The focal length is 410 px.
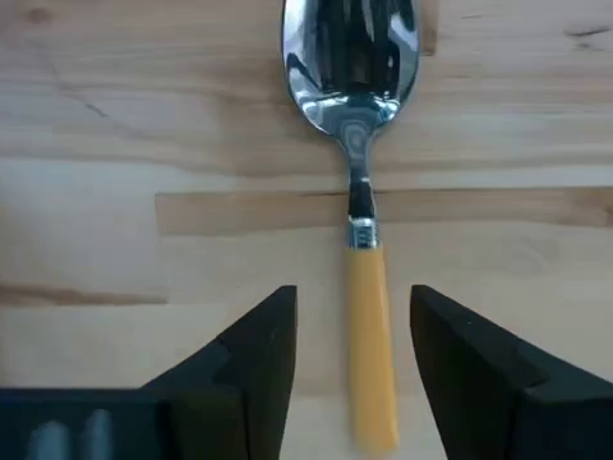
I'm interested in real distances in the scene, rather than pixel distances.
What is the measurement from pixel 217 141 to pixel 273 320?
89 mm

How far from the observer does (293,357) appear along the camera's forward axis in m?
0.097

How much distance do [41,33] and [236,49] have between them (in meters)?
0.065

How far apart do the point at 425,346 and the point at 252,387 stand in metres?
0.048

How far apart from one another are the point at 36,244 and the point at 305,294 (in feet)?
0.355

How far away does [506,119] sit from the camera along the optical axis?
5.78 inches

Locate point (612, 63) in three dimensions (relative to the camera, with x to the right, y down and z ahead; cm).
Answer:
(10.7, -5.8, 14.0)

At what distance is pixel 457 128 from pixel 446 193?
0.024 metres

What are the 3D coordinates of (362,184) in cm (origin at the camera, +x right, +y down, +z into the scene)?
(2.0, -1.6, 14.8)

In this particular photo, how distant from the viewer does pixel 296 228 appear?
161 mm

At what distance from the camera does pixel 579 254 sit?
0.535 feet

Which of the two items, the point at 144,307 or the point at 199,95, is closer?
the point at 199,95

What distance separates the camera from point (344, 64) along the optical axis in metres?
0.137

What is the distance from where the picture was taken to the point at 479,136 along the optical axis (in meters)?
0.149

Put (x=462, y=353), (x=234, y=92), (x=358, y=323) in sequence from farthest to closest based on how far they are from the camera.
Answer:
(x=358, y=323), (x=234, y=92), (x=462, y=353)

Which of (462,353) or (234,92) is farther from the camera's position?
(234,92)

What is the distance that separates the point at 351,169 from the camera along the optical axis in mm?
148

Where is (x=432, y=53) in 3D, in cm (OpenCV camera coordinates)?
(4.3, -6.1, 14.0)

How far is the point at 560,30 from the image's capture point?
0.137 metres

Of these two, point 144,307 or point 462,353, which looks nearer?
point 462,353

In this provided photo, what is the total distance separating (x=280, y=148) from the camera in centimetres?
15.1

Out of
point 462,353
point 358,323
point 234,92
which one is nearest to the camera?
point 462,353

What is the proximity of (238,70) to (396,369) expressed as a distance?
0.455 feet
